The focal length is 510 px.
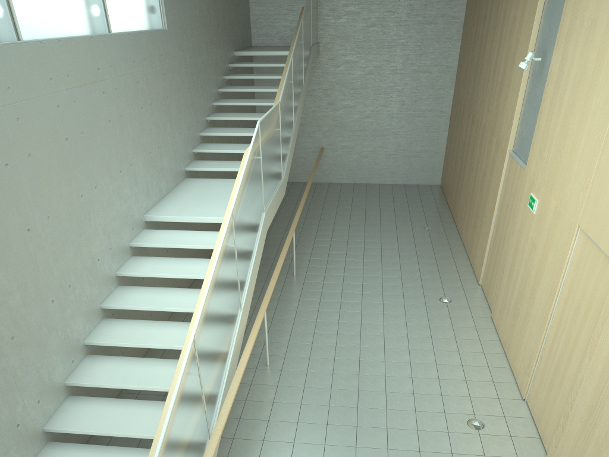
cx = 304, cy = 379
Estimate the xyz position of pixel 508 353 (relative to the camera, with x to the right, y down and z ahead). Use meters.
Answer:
(2.60, -0.33, 6.43)

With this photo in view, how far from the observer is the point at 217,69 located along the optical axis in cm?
914

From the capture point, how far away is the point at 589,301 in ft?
14.3

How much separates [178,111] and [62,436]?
16.8ft

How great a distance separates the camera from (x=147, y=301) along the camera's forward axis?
548 cm

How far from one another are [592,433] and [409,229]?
7.15 metres

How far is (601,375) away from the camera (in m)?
4.00

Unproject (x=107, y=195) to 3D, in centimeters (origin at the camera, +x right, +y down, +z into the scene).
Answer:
(-212, -199, 544)

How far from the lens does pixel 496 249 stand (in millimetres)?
7388

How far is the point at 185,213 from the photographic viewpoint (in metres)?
6.42

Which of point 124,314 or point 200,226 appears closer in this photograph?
point 124,314

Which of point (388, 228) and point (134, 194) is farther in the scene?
point (388, 228)

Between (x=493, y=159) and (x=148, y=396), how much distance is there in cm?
619

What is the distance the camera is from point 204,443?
422cm

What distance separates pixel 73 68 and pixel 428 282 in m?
5.70

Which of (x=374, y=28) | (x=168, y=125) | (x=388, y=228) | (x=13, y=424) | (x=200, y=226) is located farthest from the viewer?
(x=374, y=28)

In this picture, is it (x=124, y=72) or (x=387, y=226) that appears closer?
(x=124, y=72)

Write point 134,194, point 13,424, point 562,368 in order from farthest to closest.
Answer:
1. point 134,194
2. point 562,368
3. point 13,424

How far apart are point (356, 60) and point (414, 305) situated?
24.0 feet

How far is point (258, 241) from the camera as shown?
5888 millimetres

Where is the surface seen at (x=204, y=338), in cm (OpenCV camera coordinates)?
(-80, -33, 403)

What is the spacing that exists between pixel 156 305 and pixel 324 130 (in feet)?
30.0

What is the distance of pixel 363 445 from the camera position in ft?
17.1
